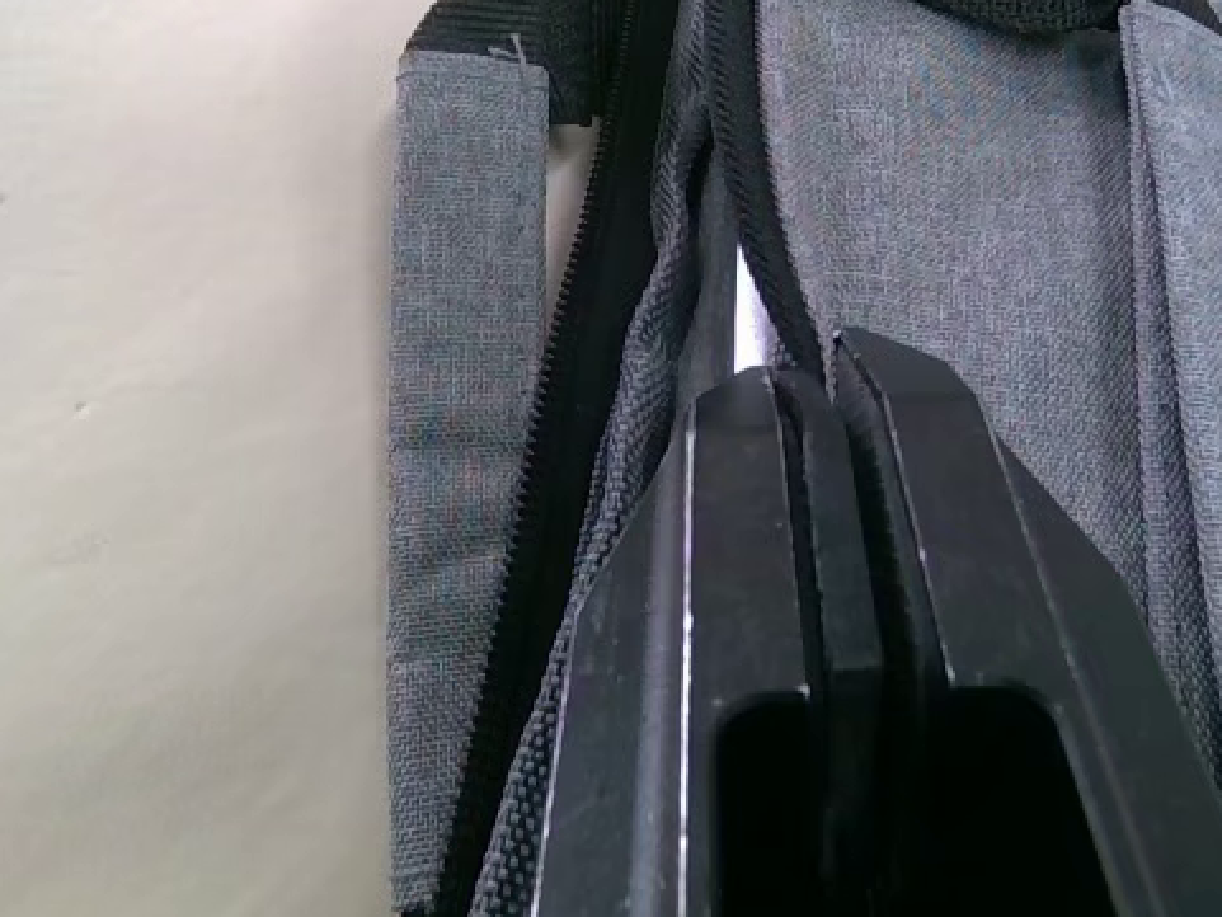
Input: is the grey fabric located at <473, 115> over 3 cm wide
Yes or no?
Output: no
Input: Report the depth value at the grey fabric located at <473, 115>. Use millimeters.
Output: 115 mm
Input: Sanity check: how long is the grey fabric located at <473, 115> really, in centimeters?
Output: 7.8 cm
